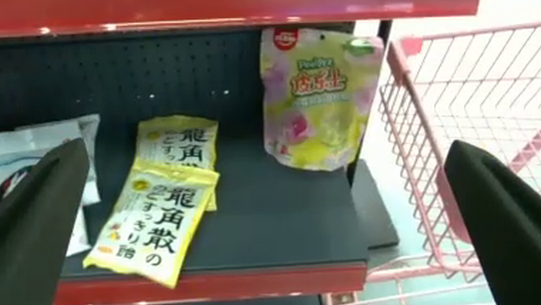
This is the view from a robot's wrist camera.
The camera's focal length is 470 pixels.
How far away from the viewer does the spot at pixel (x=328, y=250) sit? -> 0.643 m
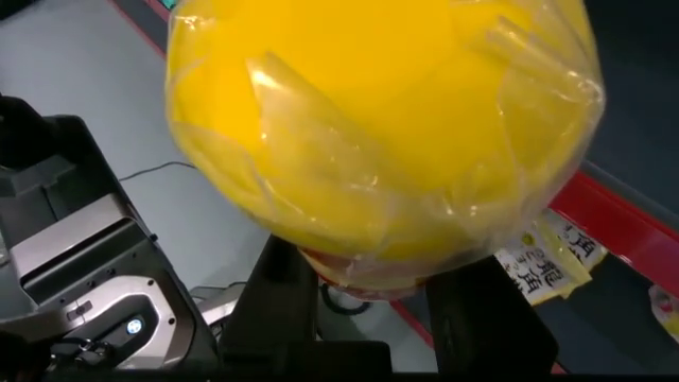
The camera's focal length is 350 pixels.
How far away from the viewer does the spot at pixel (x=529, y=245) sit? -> 0.638 m
